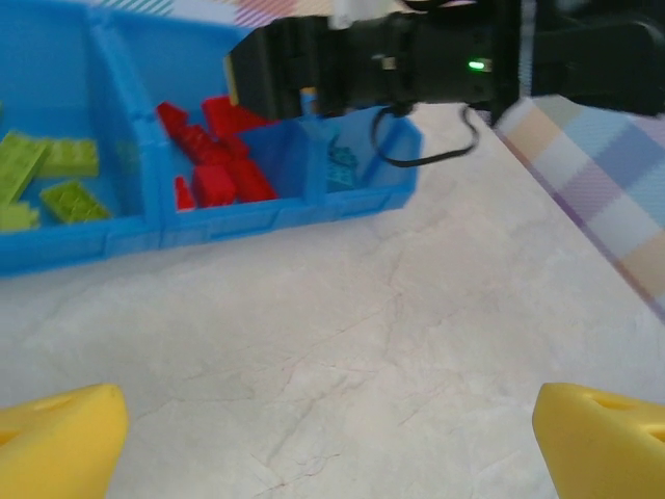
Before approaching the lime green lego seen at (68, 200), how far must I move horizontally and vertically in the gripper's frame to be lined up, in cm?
left by 22.4 cm, down by 4.2 cm
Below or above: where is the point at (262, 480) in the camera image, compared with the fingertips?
below
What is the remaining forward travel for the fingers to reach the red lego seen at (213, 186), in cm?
32.7 cm
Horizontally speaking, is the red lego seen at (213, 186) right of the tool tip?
no
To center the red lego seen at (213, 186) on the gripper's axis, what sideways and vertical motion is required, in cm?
left by 11.3 cm, down by 4.9 cm
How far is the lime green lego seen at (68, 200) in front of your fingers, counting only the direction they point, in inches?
10.5 in
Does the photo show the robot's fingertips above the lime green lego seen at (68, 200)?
no
